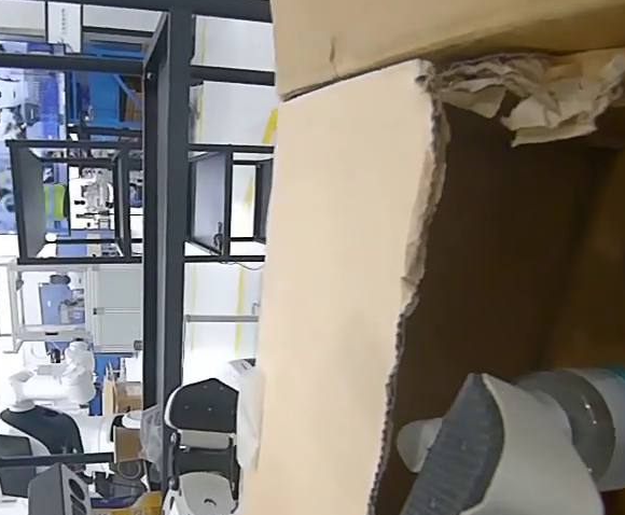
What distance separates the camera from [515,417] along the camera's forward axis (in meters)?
0.09

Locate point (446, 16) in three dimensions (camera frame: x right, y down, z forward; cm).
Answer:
(2.5, -4.5, 11.3)

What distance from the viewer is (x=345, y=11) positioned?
151 mm

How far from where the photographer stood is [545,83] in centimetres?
11.2

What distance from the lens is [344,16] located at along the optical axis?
0.495 feet

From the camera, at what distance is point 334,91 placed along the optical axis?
16.2 centimetres

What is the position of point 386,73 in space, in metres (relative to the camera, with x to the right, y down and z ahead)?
(0.017, -0.042, 0.137)

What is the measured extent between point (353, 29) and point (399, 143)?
0.04m

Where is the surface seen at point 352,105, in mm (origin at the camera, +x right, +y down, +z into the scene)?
(10, -39, 153)

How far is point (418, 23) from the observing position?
0.12 meters

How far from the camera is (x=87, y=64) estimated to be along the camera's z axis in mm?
856

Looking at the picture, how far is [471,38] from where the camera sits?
109 millimetres

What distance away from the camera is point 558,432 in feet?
0.30
